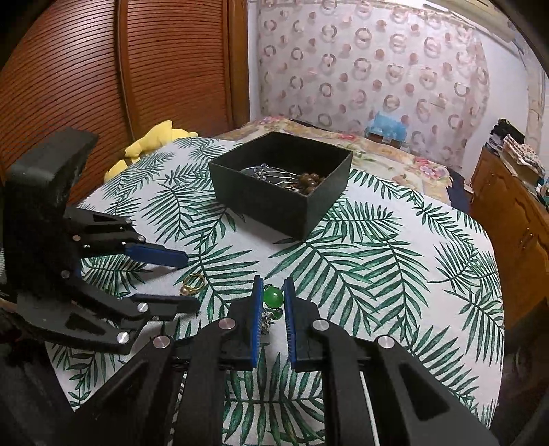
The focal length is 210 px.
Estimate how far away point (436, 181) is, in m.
0.901
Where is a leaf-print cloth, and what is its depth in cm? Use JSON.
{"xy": [395, 262], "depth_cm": 18.8}
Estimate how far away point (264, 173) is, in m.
0.263
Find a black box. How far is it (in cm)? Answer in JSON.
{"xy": [292, 212], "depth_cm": 19.3}
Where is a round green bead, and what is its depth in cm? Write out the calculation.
Location: (273, 297)
Endpoints: (273, 286), (273, 308)
Size in pixels = 308 - 286 = 22 px
True size ~ 1.2 cm
Distance from the camera = focal length * true size / size in pixels = 210 * 1.2 / 22 = 11.5 cm
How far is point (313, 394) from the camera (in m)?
0.112
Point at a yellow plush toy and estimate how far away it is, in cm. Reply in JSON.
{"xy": [161, 133], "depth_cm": 63.4}
